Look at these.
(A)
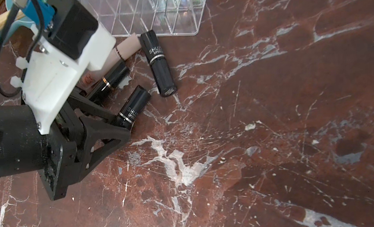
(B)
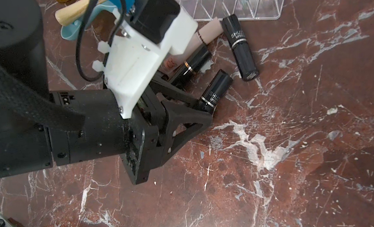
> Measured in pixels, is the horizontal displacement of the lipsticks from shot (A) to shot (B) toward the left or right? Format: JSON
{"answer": "right"}
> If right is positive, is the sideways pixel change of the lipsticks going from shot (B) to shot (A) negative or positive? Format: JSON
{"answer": "negative"}
